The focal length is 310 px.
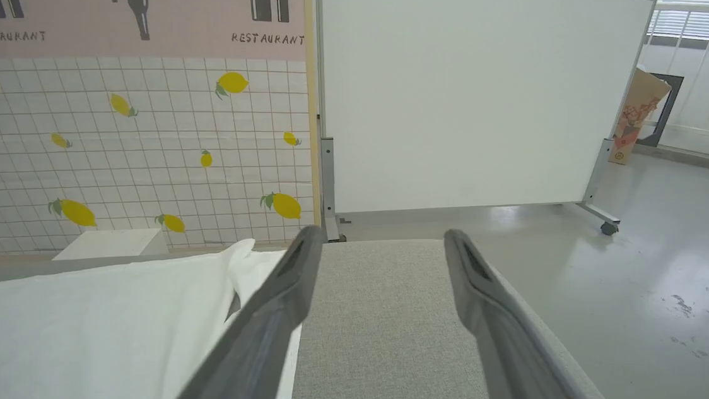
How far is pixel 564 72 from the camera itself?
1066mm

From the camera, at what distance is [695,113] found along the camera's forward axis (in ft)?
7.01

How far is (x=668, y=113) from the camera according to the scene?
7.353 feet

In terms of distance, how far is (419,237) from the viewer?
1.20 metres

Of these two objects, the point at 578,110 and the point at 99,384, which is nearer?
the point at 99,384

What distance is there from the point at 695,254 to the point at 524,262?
715mm

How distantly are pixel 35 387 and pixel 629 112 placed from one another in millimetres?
2966

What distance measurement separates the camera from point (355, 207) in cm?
120.5

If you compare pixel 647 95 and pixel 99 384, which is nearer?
pixel 99 384

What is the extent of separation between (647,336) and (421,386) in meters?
0.91

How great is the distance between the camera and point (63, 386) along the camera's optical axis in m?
0.27

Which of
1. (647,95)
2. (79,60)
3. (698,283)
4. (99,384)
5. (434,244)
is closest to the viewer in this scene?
(99,384)

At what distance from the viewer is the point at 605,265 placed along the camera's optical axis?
1.05 m

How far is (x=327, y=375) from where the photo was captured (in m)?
0.28

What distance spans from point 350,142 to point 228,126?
0.40 metres

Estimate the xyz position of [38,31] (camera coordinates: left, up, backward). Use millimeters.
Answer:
(731, 388, -719)

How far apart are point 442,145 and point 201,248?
894 millimetres

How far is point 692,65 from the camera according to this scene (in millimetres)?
2117

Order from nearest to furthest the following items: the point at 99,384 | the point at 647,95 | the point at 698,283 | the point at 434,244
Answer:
the point at 99,384 < the point at 434,244 < the point at 698,283 < the point at 647,95

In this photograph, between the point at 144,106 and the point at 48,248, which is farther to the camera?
the point at 48,248

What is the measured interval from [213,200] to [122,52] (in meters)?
0.42

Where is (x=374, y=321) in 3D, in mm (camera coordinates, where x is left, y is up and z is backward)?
(-23, -137, -343)

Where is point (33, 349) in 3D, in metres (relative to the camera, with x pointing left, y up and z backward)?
(0.319, -0.149, -0.303)
